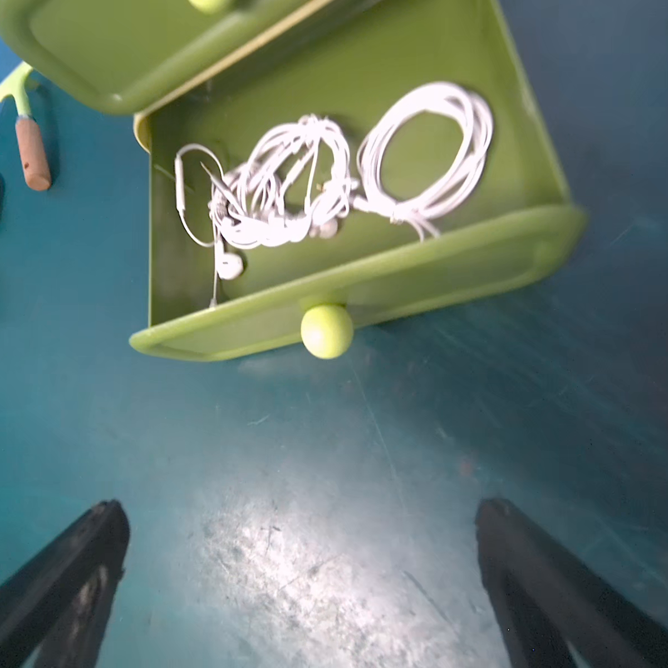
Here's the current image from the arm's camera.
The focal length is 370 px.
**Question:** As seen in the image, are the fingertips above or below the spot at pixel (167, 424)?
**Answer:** below

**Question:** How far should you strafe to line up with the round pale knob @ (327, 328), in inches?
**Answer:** right 0.6 in

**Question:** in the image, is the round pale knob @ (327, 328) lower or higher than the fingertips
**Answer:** higher

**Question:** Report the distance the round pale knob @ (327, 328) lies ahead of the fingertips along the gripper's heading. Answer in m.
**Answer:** about 0.079 m

